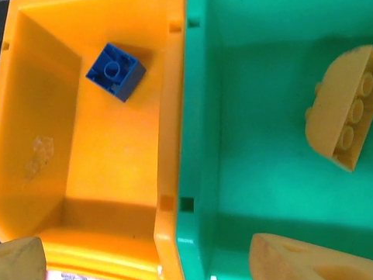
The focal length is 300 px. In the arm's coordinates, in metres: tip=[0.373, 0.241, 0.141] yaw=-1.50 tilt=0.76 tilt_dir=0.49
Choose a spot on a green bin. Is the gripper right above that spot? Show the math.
Green bin: at (257, 181)
Spot straight below the gripper: (182, 236)
Gap right in the image ≈ 0.032 m
Gap up in the image ≈ 0.028 m
Image right, in the arm's axes = (cos(yaw), sin(yaw)) = (cos(-1.50), sin(-1.50)) = (0.071, -0.997)
Image up, in the arm's axes = (-sin(yaw), cos(yaw)) = (0.997, 0.071)
Move = gap right × image right + gap up × image up = 0.032 × (0.071, -0.997) + 0.028 × (0.997, 0.071) = (0.030, -0.030) m
New position = tip + move = (0.373, 0.241) + (0.030, -0.030) = (0.403, 0.211) m
Distance to move = √(0.030² + (-0.030)²) = 0.042 m
Lined up (within 0.02 m)? 0.042 ≥ 0.02, so no
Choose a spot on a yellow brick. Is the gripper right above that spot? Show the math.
Yellow brick: at (347, 115)
Spot straight below the gripper: (182, 236)
Gap right in the image ≈ 0.080 m
Gap up in the image ≈ 0.057 m
Image right, in the arm's axes = (cos(yaw), sin(yaw)) = (cos(-1.50), sin(-1.50)) = (0.071, -0.997)
Image up, in the arm's axes = (-sin(yaw), cos(yaw)) = (0.997, 0.071)
Move = gap right × image right + gap up × image up = 0.080 × (0.071, -0.997) + 0.057 × (0.997, 0.071) = (0.063, -0.076) m
New position = tip + move = (0.373, 0.241) + (0.063, -0.076) = (0.436, 0.165) m
Distance to move = √(0.063² + (-0.076)²) = 0.099 m
Lined up (within 0.02 m)? 0.099 ≥ 0.02, so no
